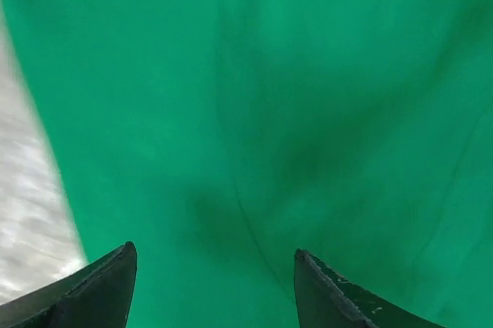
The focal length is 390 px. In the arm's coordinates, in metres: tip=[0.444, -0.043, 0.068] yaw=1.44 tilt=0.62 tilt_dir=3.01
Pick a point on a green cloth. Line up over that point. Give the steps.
Green cloth: at (238, 118)
Where the gripper would land: (218, 218)
Offset right in the image ≈ 0.009 m
Offset up in the image ≈ 0.051 m
Image right, in the arm's axes = (cos(yaw), sin(yaw)) = (cos(1.44), sin(1.44)) = (0.130, 0.991)
Image up, in the arm's axes = (-sin(yaw), cos(yaw)) = (-0.991, 0.130)
Move = offset right × image right + offset up × image up = 0.009 × (0.130, 0.991) + 0.051 × (-0.991, 0.130) = (-0.049, 0.016) m
Goal = tip + move = (0.444, -0.043) + (-0.049, 0.016) = (0.395, -0.027) m
Distance to move = √((-0.049)² + 0.016²) = 0.052 m
Lined up to begin with (within 0.02 m)? 0.052 ≥ 0.02, so no
